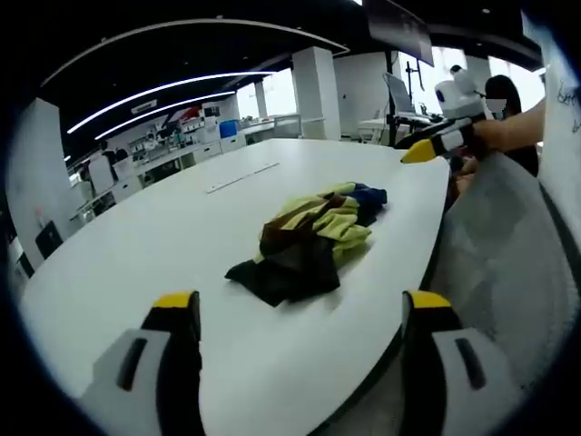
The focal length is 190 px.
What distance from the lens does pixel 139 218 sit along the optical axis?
18.91 inches

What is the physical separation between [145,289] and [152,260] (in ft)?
0.266

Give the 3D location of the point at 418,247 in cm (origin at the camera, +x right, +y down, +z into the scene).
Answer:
(18.1, 5.0, 24.5)

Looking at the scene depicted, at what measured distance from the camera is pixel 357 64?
3892 mm

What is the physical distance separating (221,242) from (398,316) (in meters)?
0.298

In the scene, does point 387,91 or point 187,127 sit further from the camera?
point 187,127

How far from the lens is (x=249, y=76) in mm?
5387

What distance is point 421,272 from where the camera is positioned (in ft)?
0.671

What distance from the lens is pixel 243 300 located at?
212 mm

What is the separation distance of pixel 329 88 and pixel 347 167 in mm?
4581

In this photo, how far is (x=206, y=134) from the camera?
2311 millimetres

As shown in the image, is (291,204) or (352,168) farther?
(352,168)

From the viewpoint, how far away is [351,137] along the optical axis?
4.793 meters

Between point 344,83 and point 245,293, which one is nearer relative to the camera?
point 245,293

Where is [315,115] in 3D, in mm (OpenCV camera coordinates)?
(412, -2427, 4285)

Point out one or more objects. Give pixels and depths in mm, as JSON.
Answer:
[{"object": "large white table", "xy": [163, 245], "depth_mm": 330}]

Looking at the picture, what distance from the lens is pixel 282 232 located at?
245mm

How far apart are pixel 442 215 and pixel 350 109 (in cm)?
538.8
